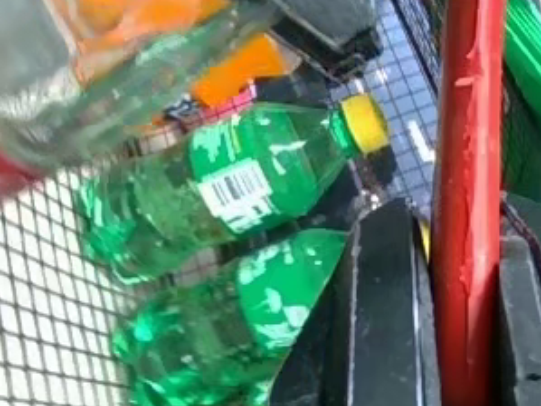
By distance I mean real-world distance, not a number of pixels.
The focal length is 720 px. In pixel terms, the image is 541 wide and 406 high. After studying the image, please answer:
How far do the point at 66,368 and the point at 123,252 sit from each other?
0.074m

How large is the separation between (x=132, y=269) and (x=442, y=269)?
1.051 feet

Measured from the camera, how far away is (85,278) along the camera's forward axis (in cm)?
37.1

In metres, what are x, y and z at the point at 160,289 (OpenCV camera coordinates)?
(-0.056, 0.044, 0.389)

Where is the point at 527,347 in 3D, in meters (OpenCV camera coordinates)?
(0.024, 0.014, 0.065)

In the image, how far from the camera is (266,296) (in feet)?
1.119

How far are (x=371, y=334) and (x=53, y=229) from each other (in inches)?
12.12

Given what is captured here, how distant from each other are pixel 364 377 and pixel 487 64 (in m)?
0.036

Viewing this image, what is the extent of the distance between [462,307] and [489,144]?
0.017m

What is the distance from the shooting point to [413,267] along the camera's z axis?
76 mm

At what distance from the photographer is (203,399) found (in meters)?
0.350

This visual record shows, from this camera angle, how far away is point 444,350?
73mm

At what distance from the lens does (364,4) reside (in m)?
0.076

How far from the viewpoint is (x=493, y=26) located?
76 millimetres

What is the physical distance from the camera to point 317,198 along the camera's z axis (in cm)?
37.0

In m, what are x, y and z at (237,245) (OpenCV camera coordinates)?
(-0.016, 0.021, 0.371)

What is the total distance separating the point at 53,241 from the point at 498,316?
1.000ft

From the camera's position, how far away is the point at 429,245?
0.076 m
